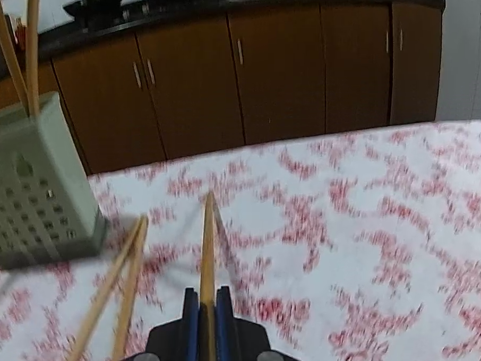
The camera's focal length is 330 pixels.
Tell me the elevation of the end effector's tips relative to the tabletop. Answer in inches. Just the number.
3.2
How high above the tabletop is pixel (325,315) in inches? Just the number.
0.0
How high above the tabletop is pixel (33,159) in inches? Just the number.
4.3
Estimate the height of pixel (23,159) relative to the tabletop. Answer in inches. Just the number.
4.4
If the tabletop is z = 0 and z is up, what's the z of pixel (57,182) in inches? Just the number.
3.3
